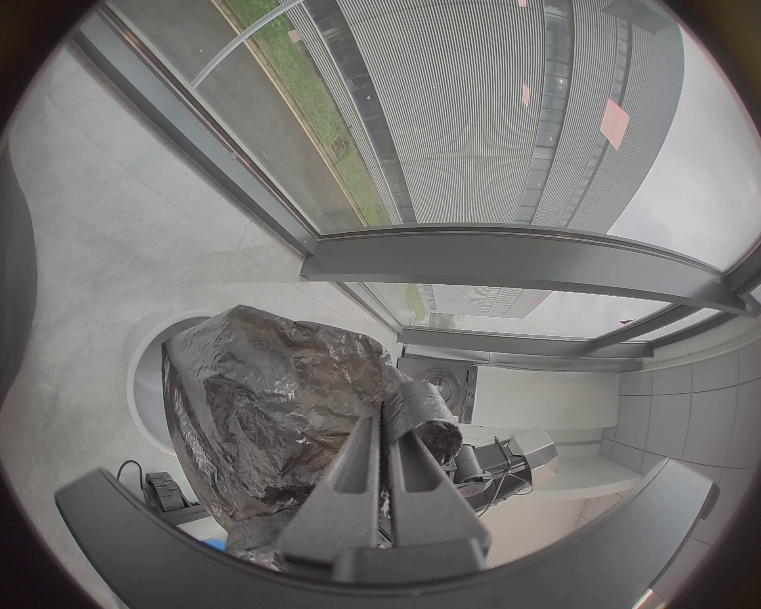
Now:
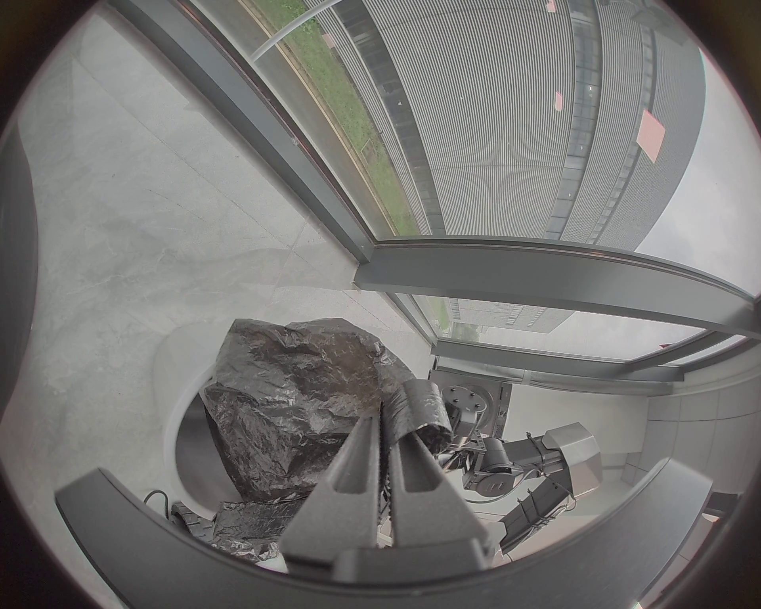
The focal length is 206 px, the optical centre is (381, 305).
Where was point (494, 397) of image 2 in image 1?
[461, 380]
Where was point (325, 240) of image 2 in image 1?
[268, 238]
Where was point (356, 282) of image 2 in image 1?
[303, 274]
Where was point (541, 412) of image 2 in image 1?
[510, 393]
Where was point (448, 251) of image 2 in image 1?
[381, 241]
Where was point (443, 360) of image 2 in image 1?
[410, 348]
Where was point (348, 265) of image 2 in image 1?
[293, 259]
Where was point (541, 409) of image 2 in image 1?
[509, 390]
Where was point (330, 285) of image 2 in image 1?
[276, 278]
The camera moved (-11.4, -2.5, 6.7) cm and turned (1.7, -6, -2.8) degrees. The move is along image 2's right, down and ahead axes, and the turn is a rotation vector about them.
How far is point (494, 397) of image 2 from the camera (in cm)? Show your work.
Match in image 1: (461, 380)
Lens distortion: too large to triangulate
Depth ≈ 170.8 cm
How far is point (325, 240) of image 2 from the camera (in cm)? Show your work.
Match in image 1: (268, 238)
Lens distortion: too large to triangulate
Depth ≈ 50.1 cm
